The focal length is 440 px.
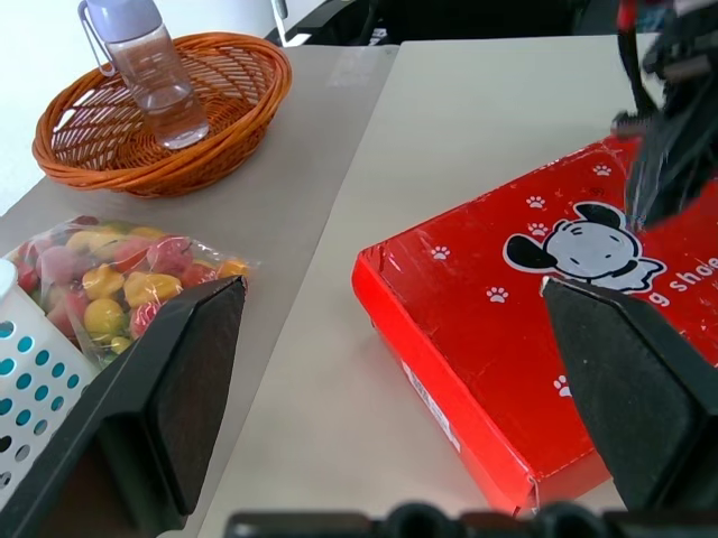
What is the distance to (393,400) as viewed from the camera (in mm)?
269

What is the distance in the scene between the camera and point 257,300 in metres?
0.338

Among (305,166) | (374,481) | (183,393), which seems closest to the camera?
(183,393)

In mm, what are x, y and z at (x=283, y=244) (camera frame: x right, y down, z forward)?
(-64, -22, 373)

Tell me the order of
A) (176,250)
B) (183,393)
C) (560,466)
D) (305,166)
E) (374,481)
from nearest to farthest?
1. (183,393)
2. (560,466)
3. (374,481)
4. (176,250)
5. (305,166)

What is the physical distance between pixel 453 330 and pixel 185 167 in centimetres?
27.4

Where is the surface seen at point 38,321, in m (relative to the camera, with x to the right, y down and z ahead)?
(-0.169, 0.027, 0.231)

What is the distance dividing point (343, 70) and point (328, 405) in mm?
438

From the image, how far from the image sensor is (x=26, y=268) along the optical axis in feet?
1.105

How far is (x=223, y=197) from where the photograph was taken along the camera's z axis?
1.403 ft

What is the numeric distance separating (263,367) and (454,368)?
0.475 feet

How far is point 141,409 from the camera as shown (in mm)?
58

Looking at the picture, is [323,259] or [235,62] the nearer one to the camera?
[323,259]

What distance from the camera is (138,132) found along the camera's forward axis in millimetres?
504

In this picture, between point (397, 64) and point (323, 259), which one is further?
point (397, 64)

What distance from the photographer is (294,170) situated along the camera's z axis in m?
0.437

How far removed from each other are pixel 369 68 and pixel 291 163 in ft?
0.631

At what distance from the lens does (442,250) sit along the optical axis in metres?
0.256

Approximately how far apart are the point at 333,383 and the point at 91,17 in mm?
352

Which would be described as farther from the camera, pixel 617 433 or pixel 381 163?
pixel 381 163

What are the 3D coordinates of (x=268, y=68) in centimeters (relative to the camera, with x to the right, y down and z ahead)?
(-9.4, -21.0, 45.8)

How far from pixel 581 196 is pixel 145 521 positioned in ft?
0.908

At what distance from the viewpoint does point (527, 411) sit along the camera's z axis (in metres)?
0.188
